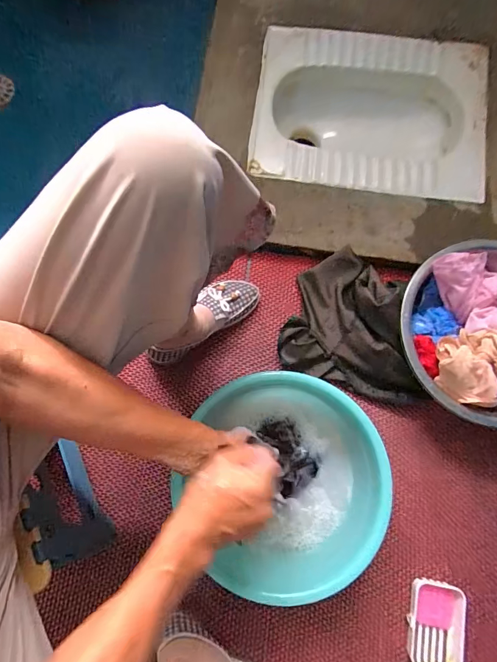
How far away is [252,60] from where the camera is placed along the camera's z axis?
0.82 m

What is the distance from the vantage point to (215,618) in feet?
1.96

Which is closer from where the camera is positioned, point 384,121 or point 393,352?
point 393,352

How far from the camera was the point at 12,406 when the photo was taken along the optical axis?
11.71 inches

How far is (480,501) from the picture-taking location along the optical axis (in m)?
0.67

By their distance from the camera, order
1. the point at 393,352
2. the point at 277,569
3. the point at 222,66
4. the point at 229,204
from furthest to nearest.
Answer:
1. the point at 222,66
2. the point at 393,352
3. the point at 277,569
4. the point at 229,204

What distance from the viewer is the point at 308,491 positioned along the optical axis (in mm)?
621

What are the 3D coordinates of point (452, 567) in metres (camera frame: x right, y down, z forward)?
(0.351, 0.410, 0.637)

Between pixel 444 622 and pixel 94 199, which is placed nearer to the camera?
pixel 94 199

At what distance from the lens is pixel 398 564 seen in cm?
63.5

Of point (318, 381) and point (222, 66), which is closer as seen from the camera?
point (318, 381)

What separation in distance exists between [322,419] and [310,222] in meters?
0.39

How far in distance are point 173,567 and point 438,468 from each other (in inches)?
21.89

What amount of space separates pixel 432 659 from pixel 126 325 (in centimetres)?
70.9

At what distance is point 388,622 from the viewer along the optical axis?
610 mm

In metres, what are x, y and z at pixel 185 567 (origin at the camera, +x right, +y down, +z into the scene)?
(-0.057, 0.213, 0.321)

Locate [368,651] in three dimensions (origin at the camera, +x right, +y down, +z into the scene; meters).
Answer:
(0.198, 0.531, 0.597)

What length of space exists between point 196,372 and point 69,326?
1.349 feet

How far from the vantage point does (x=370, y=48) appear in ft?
2.71

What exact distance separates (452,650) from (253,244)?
0.71m

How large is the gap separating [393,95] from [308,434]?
76.2 centimetres

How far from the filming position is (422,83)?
83.3 centimetres

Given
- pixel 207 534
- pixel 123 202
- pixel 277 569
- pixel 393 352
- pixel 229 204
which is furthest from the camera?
pixel 393 352
